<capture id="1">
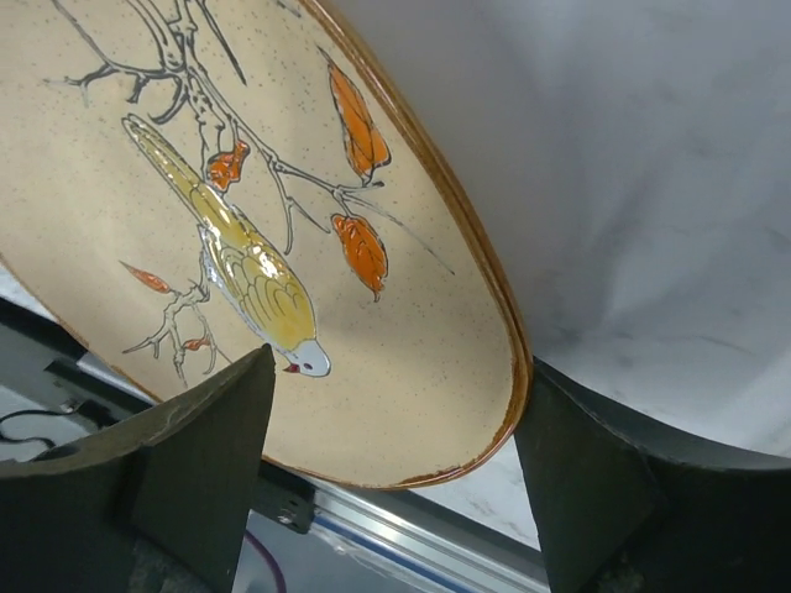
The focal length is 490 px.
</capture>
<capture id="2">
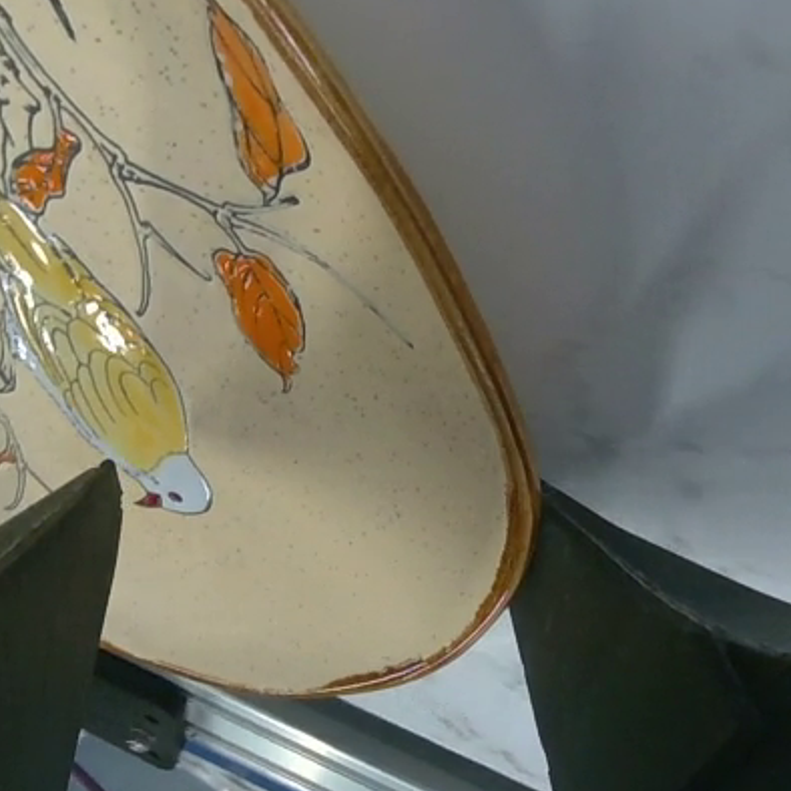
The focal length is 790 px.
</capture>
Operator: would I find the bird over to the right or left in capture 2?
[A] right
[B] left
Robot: [B] left
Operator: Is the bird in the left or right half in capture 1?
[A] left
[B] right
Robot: [A] left
